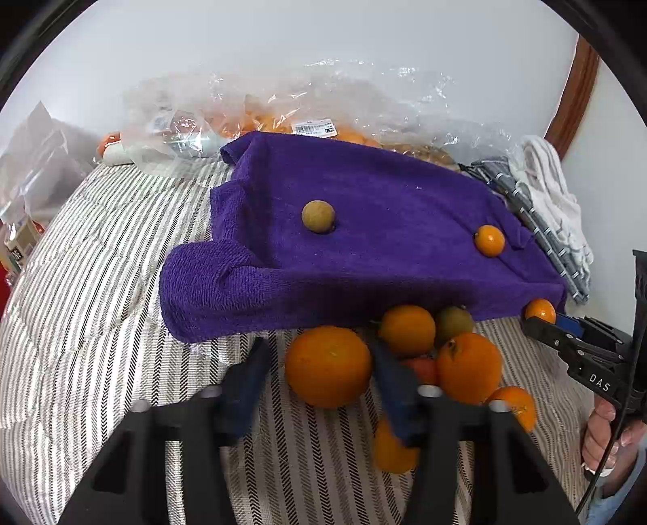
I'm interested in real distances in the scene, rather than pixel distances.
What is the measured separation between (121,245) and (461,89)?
528mm

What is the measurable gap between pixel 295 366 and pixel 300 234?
10.6cm

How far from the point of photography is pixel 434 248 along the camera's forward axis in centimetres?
20.6

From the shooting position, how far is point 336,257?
17.3 cm

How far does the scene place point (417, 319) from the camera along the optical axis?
4.88 inches

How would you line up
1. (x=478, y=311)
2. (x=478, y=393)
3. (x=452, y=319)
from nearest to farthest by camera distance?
(x=478, y=393) < (x=452, y=319) < (x=478, y=311)

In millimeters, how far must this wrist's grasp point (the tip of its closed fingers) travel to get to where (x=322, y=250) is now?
71

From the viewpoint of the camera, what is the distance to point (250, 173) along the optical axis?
173 millimetres

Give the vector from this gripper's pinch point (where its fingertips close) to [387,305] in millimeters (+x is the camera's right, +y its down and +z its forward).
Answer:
(36, -21, 0)

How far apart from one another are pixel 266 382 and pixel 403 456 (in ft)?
0.24

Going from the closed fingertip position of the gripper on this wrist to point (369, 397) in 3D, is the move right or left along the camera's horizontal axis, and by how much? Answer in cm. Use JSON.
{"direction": "right", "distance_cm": 2.6}

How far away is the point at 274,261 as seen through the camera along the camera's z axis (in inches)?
6.27

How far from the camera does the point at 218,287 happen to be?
101mm

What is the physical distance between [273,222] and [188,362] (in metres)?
0.12

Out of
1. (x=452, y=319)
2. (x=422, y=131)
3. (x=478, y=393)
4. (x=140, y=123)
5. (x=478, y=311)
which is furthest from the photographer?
(x=422, y=131)

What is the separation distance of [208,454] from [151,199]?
0.23m

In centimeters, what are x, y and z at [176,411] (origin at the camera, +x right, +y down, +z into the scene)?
(-4.8, 4.4, 6.4)

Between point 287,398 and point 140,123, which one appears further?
point 140,123

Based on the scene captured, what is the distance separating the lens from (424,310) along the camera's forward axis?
12.9 cm

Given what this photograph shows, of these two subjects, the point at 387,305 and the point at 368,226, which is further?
the point at 368,226

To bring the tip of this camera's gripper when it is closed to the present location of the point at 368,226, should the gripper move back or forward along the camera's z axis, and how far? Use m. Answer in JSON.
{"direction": "forward", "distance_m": 0.074}

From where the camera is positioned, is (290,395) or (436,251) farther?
(436,251)

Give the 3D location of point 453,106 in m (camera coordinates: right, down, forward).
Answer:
(0.222, -0.291, 0.298)

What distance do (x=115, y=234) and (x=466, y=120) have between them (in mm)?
512

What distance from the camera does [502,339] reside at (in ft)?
0.53

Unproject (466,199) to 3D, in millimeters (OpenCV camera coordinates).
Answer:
(196, -108, 282)

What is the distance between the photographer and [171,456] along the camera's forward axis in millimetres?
78
